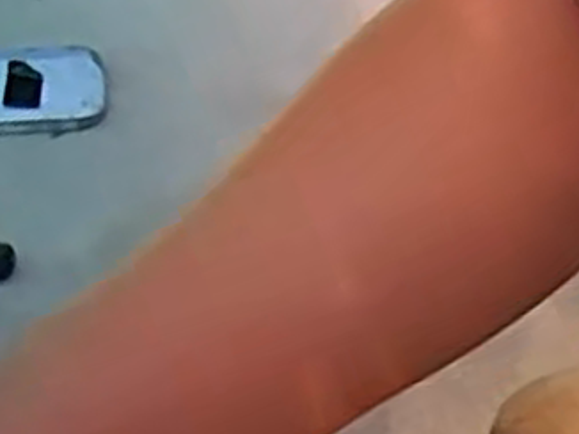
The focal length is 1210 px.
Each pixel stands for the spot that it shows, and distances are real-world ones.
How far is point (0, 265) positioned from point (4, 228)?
27 millimetres

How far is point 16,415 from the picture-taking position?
0.26m

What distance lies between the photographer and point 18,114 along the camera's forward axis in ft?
2.53

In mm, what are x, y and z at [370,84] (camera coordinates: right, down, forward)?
(20, -33, 303)

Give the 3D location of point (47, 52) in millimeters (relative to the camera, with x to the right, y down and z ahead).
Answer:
(-165, -112, 817)

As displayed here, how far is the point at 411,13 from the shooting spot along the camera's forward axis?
0.32 m

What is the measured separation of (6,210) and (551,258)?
45.0 centimetres

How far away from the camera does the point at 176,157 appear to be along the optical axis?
2.386 ft

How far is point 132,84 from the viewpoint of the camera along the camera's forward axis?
2.628 feet

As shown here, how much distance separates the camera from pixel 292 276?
283 millimetres

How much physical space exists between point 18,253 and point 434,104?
0.43 metres

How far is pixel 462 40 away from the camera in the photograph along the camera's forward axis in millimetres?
305

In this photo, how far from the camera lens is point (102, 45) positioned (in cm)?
82.8

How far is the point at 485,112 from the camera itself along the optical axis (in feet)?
0.99

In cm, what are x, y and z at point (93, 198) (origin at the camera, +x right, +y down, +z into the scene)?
(-11.6, -1.1, 70.8)
